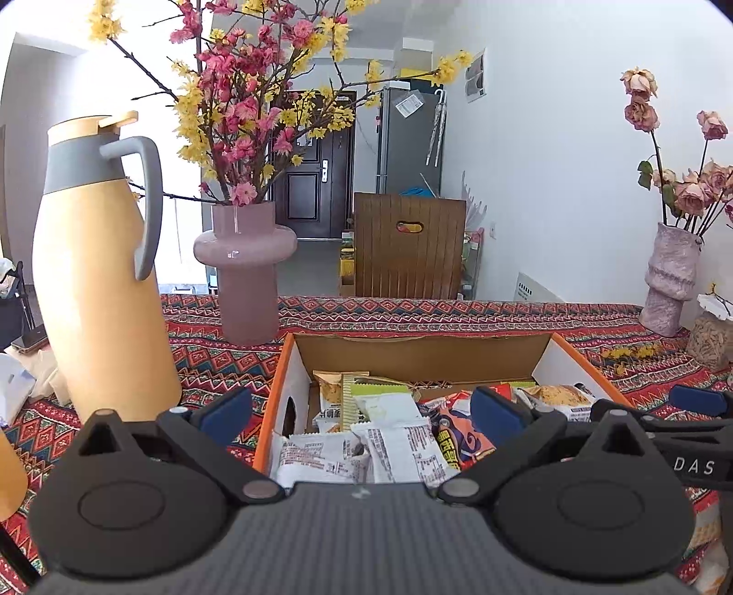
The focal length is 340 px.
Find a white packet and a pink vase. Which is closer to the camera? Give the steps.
White packet: pixel (390, 408), depth ≈ 27.8 cm
Pink vase: pixel (245, 244), depth ≈ 41.4 cm
Depths: 27.8 < 41.4
Closer: white packet
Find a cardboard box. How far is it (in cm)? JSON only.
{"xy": [469, 362], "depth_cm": 39.0}
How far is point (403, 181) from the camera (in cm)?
289.5
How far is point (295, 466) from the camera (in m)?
0.196
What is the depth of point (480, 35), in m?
1.666
